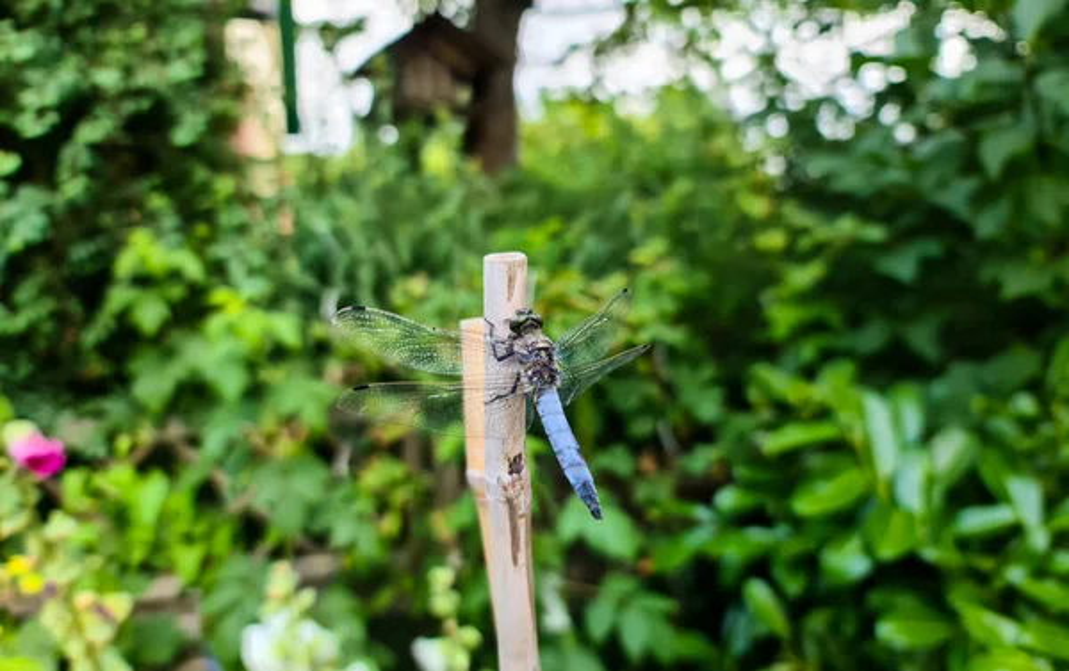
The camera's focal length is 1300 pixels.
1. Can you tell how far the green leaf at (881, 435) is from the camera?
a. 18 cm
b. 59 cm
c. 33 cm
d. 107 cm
d.
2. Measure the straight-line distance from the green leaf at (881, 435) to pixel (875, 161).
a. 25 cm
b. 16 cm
a.
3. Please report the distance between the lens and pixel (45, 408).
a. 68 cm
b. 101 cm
b.
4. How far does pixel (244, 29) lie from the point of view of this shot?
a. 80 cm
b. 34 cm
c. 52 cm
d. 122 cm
d.
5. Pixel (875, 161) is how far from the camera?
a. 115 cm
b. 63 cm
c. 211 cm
a.
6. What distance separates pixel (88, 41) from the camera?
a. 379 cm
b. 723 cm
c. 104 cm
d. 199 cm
c.
